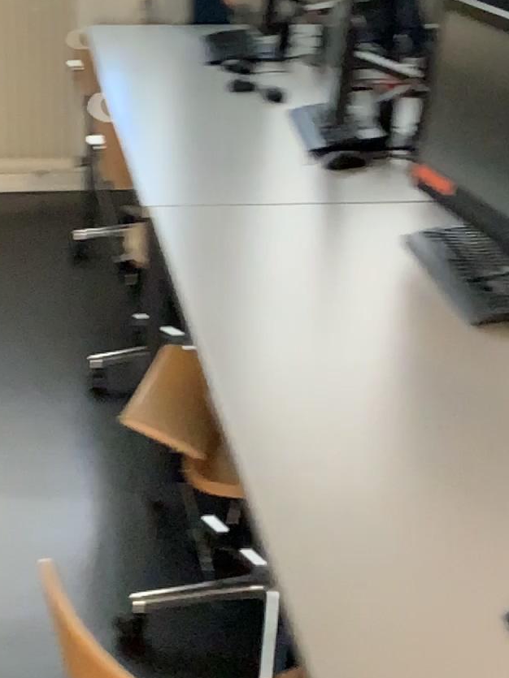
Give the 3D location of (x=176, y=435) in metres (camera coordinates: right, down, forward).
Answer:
(-0.15, 0.18, 2.46)

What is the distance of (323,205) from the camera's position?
285 centimetres

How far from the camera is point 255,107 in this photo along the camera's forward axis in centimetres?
369

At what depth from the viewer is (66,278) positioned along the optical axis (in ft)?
14.3

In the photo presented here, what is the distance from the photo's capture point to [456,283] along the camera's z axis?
242cm

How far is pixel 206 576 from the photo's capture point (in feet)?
9.17

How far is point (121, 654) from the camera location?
2.55 m

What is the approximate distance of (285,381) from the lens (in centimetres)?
200

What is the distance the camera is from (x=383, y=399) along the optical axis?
1.97 metres

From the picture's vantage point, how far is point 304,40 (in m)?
4.31
